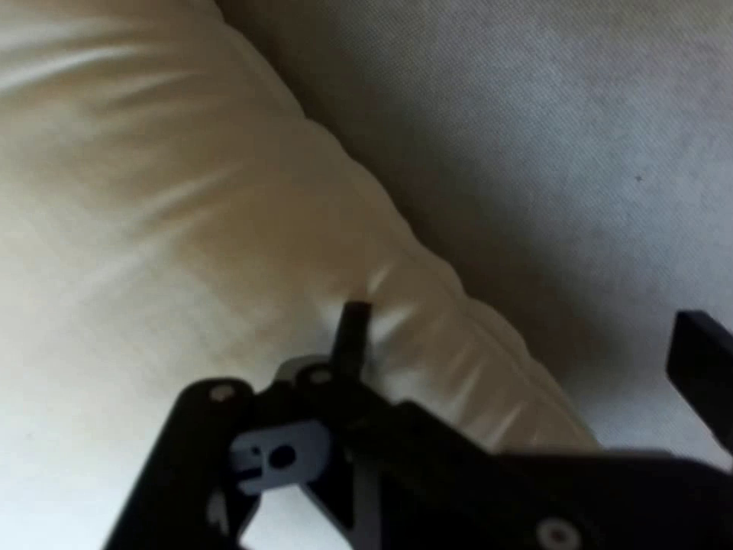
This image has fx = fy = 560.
Could you estimate how far the pillow located at (143, 251) is from the camera, in centimeters? Number only.
15
What's the z-distance of pixel (652, 94) from the camera, in centimeters? Number only.
20
Depth to pixel (111, 79), please. Use centimeters. Number only.
15
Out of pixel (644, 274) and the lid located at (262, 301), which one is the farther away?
No lid in view.
